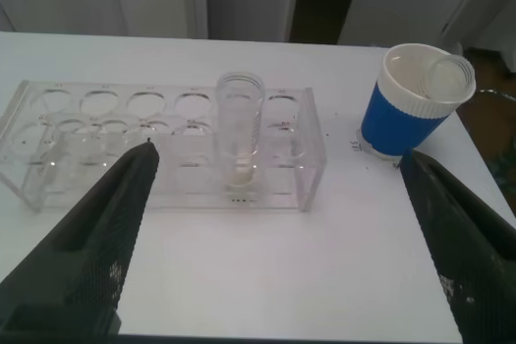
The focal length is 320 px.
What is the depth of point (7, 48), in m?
0.368
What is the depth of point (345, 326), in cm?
23.3
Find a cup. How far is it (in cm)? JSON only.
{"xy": [426, 79], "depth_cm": 27.1}
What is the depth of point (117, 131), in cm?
24.0
